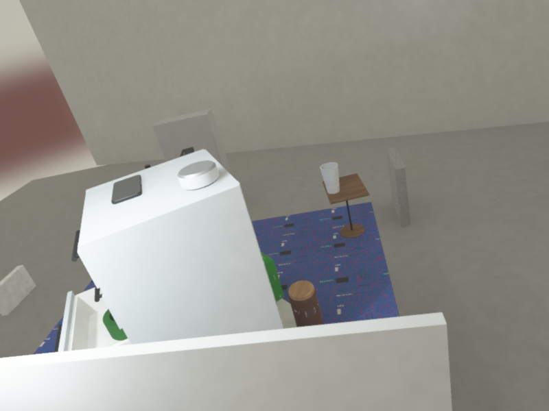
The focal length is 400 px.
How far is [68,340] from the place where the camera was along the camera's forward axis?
90.4cm

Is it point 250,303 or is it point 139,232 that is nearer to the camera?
point 139,232

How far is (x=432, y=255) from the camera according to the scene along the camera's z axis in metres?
2.382

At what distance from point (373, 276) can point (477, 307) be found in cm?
94.1

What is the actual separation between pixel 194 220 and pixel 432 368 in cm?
49.1

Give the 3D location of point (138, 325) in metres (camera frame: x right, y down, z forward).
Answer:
(-0.281, 0.247, 0.822)

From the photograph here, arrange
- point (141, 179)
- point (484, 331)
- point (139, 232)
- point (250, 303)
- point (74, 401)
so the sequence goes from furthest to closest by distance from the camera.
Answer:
point (484, 331)
point (141, 179)
point (250, 303)
point (139, 232)
point (74, 401)

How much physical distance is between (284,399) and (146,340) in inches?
15.65

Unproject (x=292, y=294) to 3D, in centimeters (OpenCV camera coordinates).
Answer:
(5.1, 25.1, 112.7)

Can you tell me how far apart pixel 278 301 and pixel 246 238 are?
553 mm

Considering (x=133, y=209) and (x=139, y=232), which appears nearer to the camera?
(x=139, y=232)

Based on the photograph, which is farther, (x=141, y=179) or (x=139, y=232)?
(x=141, y=179)

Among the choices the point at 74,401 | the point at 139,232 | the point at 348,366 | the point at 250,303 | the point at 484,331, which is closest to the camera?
the point at 348,366

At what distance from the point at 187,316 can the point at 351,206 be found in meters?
1.100

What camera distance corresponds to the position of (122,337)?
96.9cm

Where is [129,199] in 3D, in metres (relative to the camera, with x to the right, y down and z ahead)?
(-0.320, -0.013, 0.880)

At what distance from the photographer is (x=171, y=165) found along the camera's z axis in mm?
1033

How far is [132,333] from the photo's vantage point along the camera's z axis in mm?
824

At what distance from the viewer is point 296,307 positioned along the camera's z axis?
3.703ft

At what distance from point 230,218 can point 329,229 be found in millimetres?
906

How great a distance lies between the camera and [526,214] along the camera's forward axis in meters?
2.519

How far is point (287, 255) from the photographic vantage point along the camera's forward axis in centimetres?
156.4

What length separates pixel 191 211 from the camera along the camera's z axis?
78.1 cm
